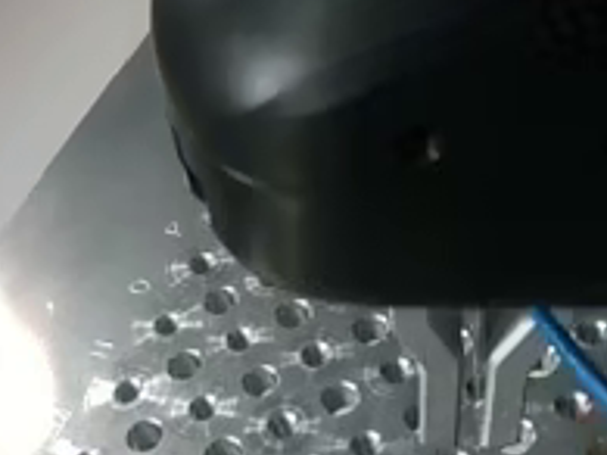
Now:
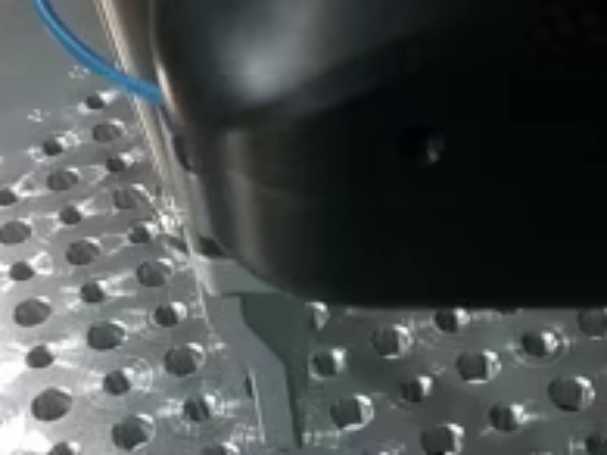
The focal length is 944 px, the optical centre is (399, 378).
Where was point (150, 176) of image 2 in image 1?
hidden
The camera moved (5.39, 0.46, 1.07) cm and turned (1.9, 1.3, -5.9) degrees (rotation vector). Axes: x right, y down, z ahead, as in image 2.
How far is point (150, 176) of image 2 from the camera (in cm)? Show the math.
Match in image 1: hidden, so can't triangulate
Depth: about 24.1 cm
